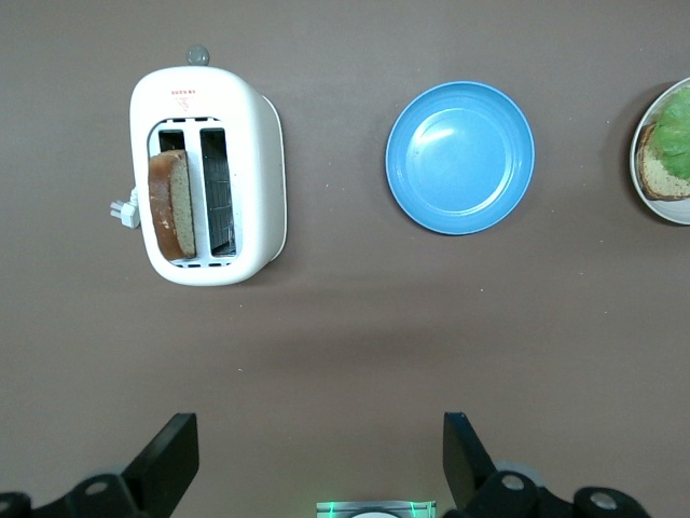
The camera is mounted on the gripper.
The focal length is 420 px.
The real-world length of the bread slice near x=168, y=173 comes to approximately 0.099 m.
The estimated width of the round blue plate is 0.197 m.
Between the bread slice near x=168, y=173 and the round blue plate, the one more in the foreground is the bread slice.
